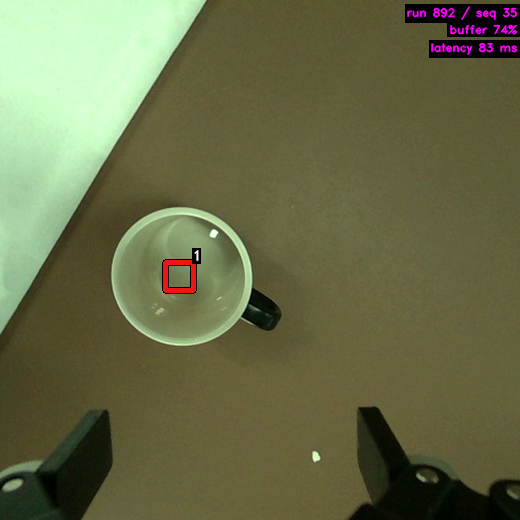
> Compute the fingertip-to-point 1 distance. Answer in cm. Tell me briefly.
The gap is 22.0 centimeters.
